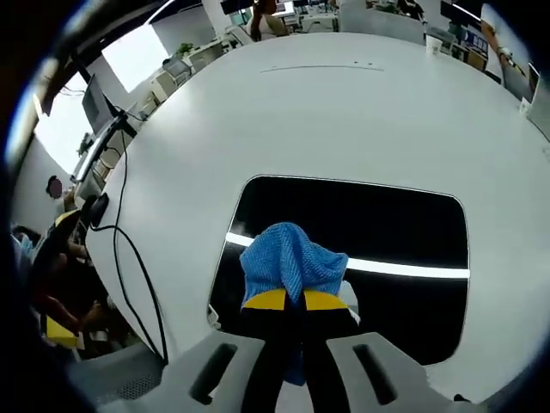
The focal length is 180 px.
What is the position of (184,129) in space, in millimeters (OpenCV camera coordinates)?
(-201, -160, 296)

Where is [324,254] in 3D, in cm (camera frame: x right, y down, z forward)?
(2.5, 2.8, 11.1)

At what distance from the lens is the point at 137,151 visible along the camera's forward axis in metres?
0.336

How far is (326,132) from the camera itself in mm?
203

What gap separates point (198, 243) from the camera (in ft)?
0.570

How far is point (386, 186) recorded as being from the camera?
0.154 metres

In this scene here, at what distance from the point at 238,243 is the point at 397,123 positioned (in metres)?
0.245

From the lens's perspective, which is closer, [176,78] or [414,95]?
[414,95]

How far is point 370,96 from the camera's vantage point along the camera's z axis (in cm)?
22.5

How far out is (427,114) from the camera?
188mm

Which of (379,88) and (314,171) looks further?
(379,88)

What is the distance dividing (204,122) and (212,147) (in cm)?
9.5

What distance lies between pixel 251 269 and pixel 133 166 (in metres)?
0.406

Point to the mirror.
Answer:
(386,227)

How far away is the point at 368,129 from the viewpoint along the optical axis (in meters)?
0.193

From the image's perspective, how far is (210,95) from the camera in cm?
34.7

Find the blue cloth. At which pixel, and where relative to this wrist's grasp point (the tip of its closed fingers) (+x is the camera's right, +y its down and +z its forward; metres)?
(288, 254), offset (-0.009, -0.028, -0.019)

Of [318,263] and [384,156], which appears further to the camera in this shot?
[384,156]

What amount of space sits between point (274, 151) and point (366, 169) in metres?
0.105
